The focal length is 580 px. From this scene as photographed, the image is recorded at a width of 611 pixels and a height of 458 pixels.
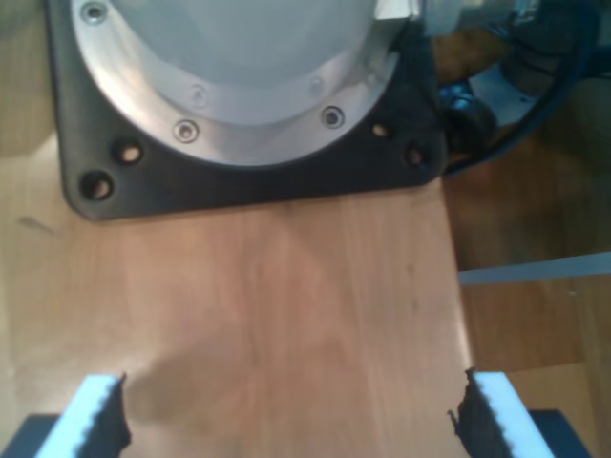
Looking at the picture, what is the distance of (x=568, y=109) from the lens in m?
1.06

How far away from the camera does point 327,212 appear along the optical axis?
0.23m

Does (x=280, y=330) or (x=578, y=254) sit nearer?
(x=280, y=330)

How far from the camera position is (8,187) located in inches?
8.50

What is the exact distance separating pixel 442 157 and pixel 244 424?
127 mm

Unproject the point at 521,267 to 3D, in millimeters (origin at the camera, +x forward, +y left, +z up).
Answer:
(449, -165, -26)

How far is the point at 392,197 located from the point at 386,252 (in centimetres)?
2.2

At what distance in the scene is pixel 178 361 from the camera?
0.22m

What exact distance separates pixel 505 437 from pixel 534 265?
1.156 ft

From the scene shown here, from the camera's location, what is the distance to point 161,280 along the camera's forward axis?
218mm

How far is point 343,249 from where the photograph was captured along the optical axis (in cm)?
22.7

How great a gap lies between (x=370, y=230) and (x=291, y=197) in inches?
1.34

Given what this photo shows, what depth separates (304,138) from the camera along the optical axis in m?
0.20

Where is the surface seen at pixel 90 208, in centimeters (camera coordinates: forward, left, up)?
(21.3, 7.9, 0.9)

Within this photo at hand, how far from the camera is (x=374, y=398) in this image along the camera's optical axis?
0.22 m

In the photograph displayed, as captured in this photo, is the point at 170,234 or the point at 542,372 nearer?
the point at 170,234

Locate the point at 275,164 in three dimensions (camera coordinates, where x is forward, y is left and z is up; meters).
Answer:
(0.207, 0.011, 0.025)

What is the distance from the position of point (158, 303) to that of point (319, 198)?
0.240 feet

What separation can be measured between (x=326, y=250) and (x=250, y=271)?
0.03m

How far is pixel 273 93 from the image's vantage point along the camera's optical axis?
0.511 ft

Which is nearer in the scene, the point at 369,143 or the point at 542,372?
the point at 369,143
